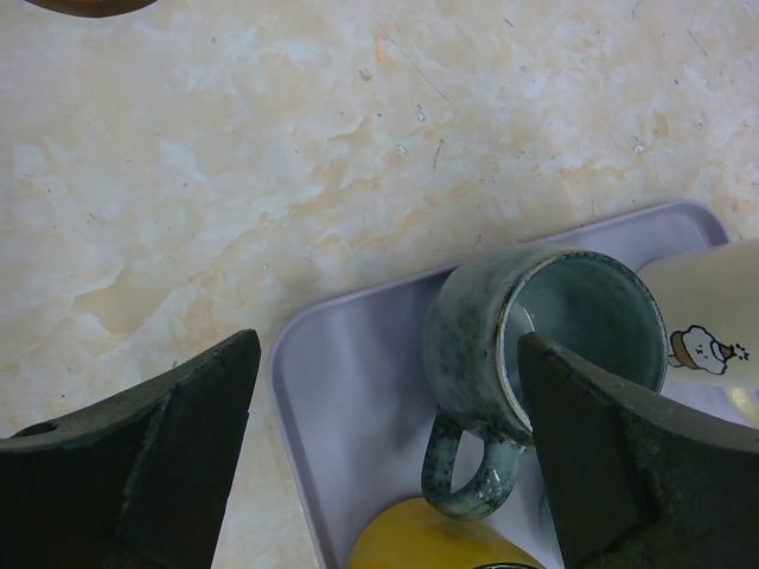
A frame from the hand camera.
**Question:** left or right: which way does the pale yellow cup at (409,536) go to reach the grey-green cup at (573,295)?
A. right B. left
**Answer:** A

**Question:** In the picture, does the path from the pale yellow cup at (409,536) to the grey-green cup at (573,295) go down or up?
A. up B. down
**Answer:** A

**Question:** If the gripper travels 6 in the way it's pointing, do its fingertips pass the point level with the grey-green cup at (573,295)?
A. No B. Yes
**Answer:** B

